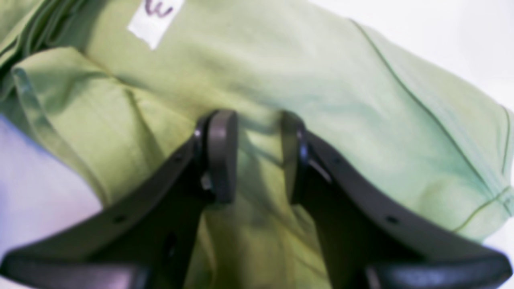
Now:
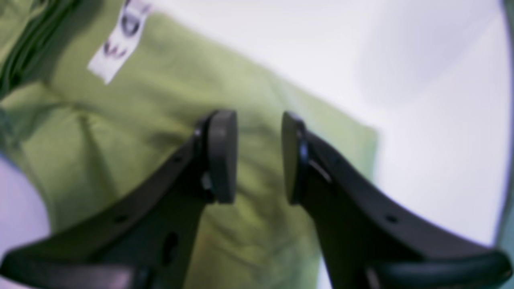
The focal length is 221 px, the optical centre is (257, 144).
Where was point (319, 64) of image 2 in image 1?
[417, 22]
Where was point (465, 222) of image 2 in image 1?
out of view
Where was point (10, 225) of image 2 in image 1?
[40, 214]
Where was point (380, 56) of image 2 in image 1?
[501, 12]
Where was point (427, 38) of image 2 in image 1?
out of view
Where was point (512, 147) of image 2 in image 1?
out of view
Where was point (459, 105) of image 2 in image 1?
out of view
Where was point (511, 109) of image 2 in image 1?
out of view
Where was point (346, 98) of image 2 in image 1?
[453, 69]
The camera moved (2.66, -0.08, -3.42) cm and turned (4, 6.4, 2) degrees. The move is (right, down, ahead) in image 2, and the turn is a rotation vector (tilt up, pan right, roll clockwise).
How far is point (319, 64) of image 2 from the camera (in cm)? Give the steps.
Match in image 1: (417, 22)
Lens distortion: small
Corrected for the turn = (417, 22) rotated by (-4, -6.4, -2) degrees = (374, 44)
Disparity in x = 374 - 319 = 55 px
Pixels from centre = 374 - 257 = 117 px
Depth = (focal length × move right - pixels from centre × move ahead) / disparity = (221 × 2.66 - 117 × (-3.42)) / 55 = (587.86 - (-400.14)) / 55 = 988 / 55 = 18.0 cm
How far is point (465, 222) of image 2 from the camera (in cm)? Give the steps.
Match in image 1: out of view, so can't triangulate
Depth ≈ 17.0 cm
